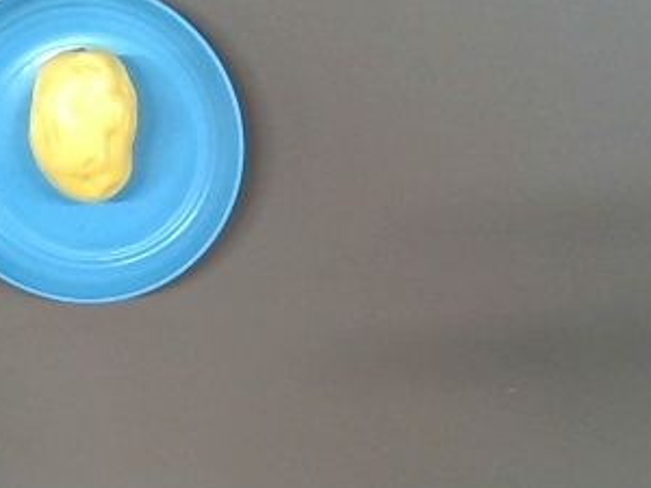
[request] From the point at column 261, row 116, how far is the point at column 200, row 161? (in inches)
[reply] 2in.
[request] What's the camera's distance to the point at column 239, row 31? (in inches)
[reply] 20in.
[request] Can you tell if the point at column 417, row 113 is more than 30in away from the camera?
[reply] No.
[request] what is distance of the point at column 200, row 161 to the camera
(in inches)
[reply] 21in.
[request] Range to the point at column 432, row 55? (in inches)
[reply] 21in.
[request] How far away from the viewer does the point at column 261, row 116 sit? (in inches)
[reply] 21in.
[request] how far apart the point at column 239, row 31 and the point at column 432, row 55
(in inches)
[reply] 5in.
